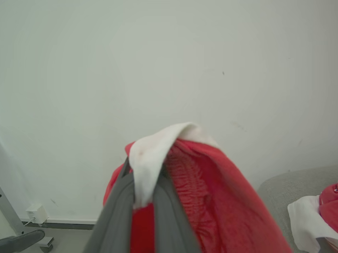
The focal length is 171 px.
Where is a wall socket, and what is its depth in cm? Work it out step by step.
Pixel: (36, 213)
Opposite edges: (33, 204), (41, 224)
Apparent size = √((41 − 33)² + (224 − 204)²) = 22 px
Physical size ≈ 11.6 cm
Depth = focal length × physical size / apparent size = 171 × 11.6 / 22 = 90.2 cm
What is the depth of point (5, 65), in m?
0.658
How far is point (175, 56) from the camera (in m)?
0.485
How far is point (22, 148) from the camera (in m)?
0.813
